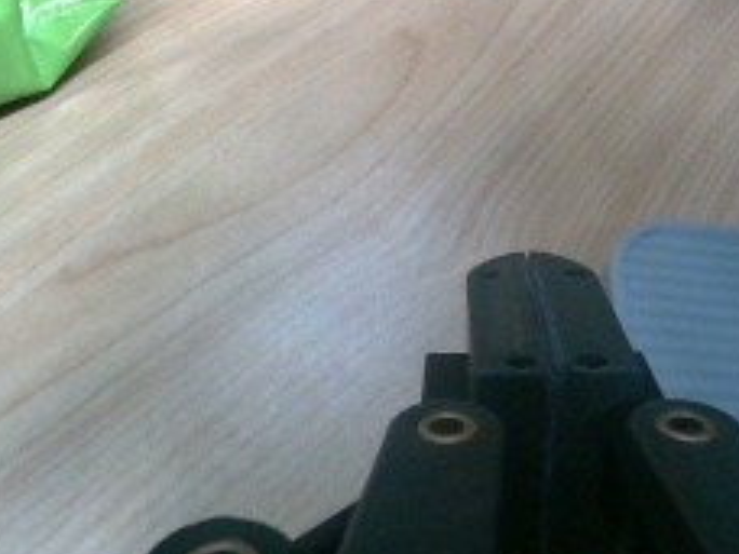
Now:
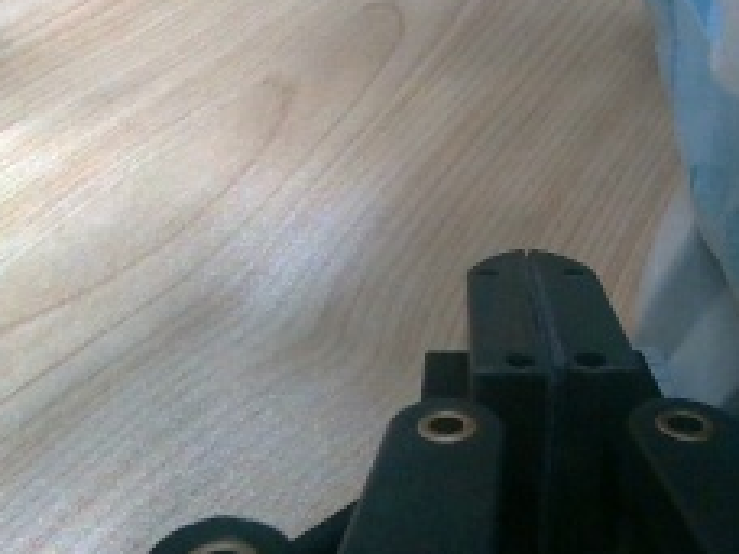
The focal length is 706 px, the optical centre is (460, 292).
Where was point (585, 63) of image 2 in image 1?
[686, 31]
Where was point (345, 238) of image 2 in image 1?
[475, 173]
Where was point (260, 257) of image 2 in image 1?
[402, 185]
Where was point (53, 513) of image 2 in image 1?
[239, 385]
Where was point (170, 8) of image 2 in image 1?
out of view
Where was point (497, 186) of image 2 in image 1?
[610, 136]
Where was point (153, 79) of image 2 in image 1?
[298, 26]
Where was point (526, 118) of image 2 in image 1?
[634, 78]
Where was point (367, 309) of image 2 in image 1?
[498, 235]
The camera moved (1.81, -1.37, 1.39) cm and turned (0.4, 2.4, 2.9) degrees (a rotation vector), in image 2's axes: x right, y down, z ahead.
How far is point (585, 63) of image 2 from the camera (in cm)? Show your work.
In image 1: (686, 31)
Lens distortion: small
Without the rotation = (686, 31) rotated by (-0.4, -2.4, -2.9) degrees = (640, 29)
Disparity in x = 640 − 585 = 55 px
Pixels from centre = 640 − 460 = 180 px
Depth = (focal length × move right − pixels from centre × move ahead) ÷ disparity = (706 × 1.81 − 180 × 1.39) ÷ 55 = (1277.86 − 250.2) ÷ 55 = 1027.66 ÷ 55 = 18.7 cm
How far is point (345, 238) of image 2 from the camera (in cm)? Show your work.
In image 1: (475, 173)
Lens distortion: small
Without the rotation = (475, 173) rotated by (-0.4, -2.4, -2.9) degrees = (440, 178)
Disparity in x = 440 − 345 = 95 px
Pixels from centre = 440 − 460 = -20 px
Depth = (focal length × move right − pixels from centre × move ahead) ÷ disparity = (706 × 1.81 − (-20) × 1.39) ÷ 95 = (1277.86 − (-27.8)) ÷ 95 = 1305.66 ÷ 95 = 13.7 cm
